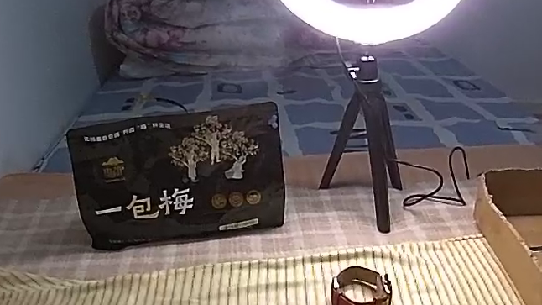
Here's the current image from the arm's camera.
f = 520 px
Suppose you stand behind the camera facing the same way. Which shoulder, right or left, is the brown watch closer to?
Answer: right
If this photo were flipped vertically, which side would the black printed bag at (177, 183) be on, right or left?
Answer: left
